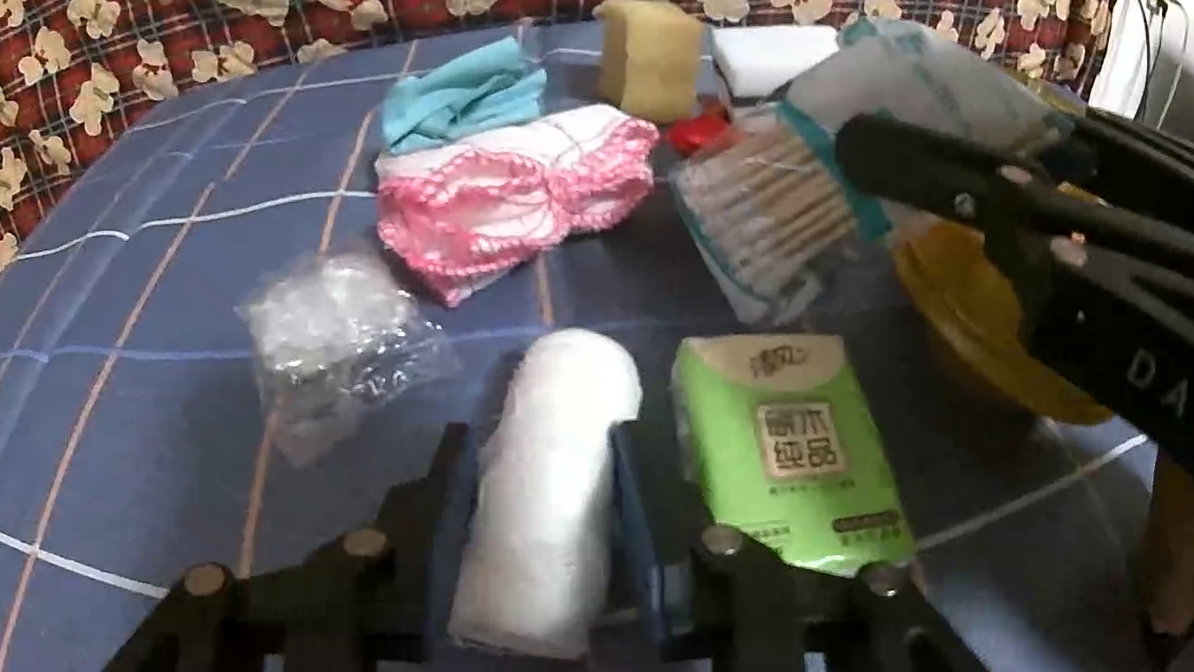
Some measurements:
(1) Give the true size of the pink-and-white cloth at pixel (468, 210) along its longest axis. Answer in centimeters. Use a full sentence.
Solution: The longest measurement of the pink-and-white cloth at pixel (468, 210) is around 9.5 centimeters.
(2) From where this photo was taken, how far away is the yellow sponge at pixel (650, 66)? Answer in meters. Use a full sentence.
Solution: The yellow sponge at pixel (650, 66) is at a depth of 0.259 meters.
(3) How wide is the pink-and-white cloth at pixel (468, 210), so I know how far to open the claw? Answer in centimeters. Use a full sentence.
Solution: In reality, the pink-and-white cloth at pixel (468, 210) is 4.6 centimeters wide.
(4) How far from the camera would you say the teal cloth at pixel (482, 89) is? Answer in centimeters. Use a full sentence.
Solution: In camera coordinates, the teal cloth at pixel (482, 89) has a depth of 21.4 centimeters.
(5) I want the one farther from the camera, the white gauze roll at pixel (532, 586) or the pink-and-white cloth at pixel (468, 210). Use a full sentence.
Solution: Of the white gauze roll at pixel (532, 586) and the pink-and-white cloth at pixel (468, 210), the camera is farther from the pink-and-white cloth.
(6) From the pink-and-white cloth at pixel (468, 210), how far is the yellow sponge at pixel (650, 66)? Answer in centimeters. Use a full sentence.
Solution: The distance of the pink-and-white cloth at pixel (468, 210) from the yellow sponge at pixel (650, 66) is about 15.6 centimeters.
